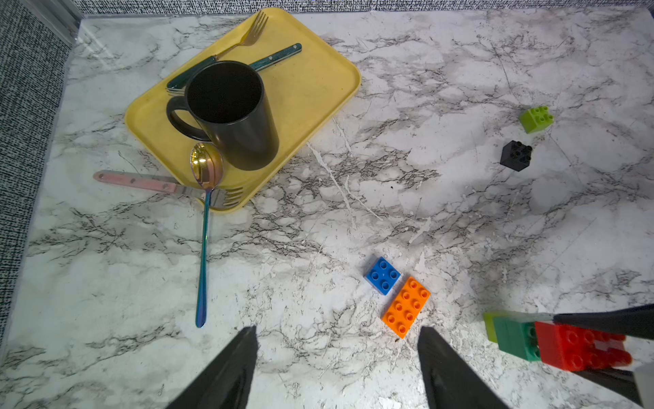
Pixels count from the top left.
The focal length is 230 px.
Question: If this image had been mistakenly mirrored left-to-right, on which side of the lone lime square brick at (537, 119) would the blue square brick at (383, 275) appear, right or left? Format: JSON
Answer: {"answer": "right"}

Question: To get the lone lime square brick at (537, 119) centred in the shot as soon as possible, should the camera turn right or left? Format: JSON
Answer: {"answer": "right"}

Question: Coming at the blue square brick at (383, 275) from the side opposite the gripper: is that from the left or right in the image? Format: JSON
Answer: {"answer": "right"}

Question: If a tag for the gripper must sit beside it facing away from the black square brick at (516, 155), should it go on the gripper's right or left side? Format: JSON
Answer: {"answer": "left"}

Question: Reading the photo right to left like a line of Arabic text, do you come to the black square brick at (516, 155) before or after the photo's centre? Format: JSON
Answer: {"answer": "before"}

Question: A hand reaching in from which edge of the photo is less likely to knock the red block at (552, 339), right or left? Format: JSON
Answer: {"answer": "left"}

